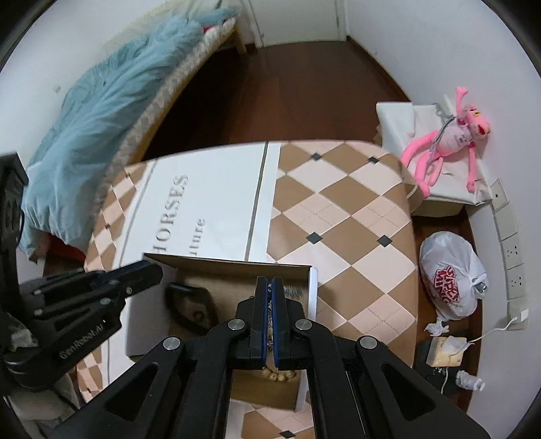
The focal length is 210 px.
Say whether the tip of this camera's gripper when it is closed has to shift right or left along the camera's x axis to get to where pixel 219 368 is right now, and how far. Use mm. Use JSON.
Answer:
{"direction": "left", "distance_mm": 17}

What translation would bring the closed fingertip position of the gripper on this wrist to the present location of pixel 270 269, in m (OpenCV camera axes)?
(0.001, -0.003, 0.044)

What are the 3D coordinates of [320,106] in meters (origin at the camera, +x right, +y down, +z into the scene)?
(0.285, -0.672, 0.964)

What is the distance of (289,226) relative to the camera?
24.6 centimetres

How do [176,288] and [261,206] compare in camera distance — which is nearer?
[176,288]

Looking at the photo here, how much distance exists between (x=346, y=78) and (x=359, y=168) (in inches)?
50.26

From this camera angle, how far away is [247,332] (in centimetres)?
7.7

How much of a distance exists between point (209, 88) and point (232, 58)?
0.664 m

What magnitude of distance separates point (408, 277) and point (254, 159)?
0.851ft

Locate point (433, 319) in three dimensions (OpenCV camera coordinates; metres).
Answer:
(0.546, 0.299, 0.479)

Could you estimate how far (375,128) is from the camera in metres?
0.845

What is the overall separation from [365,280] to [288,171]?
0.172 metres

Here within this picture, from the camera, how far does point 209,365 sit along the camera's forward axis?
0.056 meters

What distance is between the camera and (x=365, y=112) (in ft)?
2.933

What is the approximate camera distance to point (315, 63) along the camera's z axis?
3.877 ft

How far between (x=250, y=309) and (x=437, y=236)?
69.4cm

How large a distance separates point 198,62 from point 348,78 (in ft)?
3.091

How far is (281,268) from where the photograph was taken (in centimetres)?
16.6

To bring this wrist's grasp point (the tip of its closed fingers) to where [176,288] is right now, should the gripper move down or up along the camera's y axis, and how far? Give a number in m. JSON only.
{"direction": "down", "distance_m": 0.029}

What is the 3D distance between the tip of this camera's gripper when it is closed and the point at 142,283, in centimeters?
9.6

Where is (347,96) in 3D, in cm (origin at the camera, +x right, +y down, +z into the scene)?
(46.2, -77.9, 96.7)

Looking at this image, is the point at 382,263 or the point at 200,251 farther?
the point at 200,251

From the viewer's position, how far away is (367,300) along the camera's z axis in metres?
0.194

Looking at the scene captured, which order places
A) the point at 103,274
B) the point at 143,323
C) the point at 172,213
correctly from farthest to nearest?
1. the point at 172,213
2. the point at 143,323
3. the point at 103,274

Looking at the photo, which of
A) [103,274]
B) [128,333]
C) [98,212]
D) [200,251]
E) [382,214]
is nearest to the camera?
[103,274]

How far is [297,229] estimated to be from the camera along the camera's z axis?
24.2 cm

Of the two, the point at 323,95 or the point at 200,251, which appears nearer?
the point at 200,251
